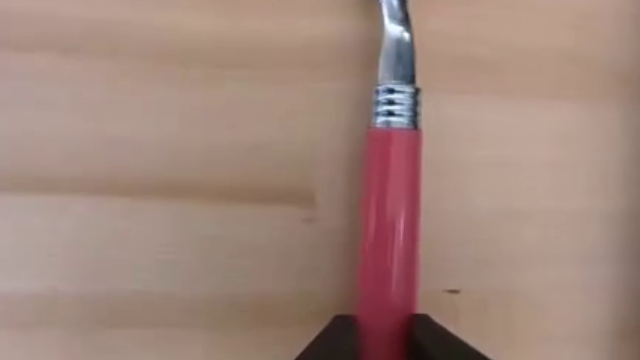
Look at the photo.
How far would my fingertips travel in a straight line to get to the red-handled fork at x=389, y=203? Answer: 3.1 centimeters
